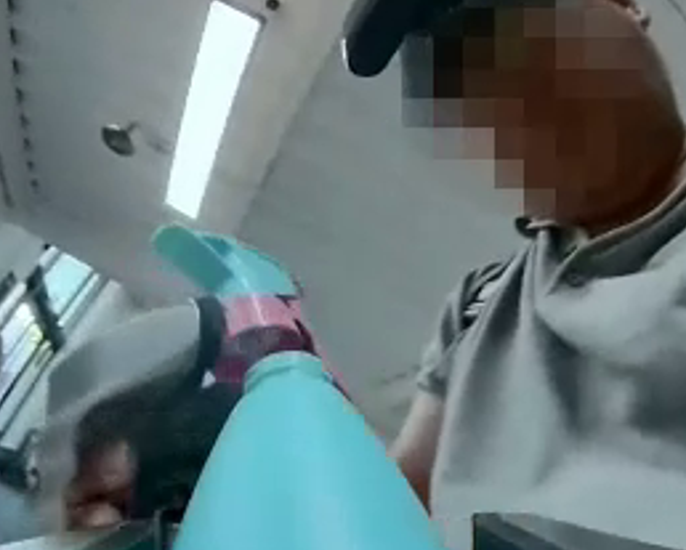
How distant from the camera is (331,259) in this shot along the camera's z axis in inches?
101.29

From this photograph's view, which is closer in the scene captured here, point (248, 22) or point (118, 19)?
point (248, 22)

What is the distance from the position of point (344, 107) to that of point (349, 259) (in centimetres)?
98.8

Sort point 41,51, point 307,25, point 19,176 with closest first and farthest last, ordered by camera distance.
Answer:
1. point 307,25
2. point 41,51
3. point 19,176

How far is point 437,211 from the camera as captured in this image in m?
2.07

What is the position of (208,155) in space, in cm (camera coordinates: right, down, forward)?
(-60.1, -55.6, 174.9)

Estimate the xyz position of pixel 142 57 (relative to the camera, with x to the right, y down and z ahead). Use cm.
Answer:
(-99.7, -114.5, 181.0)

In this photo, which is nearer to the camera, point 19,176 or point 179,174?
point 179,174

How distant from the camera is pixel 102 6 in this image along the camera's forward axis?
64.06 inches

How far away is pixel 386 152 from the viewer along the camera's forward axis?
1912 mm

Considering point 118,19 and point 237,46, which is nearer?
point 237,46

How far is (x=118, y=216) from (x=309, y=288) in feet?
5.33

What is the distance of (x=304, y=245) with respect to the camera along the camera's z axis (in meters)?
2.55

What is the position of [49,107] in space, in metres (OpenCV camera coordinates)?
(-1.900, -1.168, 2.197)

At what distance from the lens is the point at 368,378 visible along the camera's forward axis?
11.779 ft

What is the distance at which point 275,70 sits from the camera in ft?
5.67

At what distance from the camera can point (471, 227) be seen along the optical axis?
207.8 cm

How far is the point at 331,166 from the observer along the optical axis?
2.06m

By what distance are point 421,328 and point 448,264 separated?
2.199ft

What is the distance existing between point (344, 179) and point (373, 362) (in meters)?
1.80

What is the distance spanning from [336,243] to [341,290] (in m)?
0.45

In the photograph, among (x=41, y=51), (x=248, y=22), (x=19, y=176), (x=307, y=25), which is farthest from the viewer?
(x=19, y=176)

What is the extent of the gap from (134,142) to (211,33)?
125.6 cm
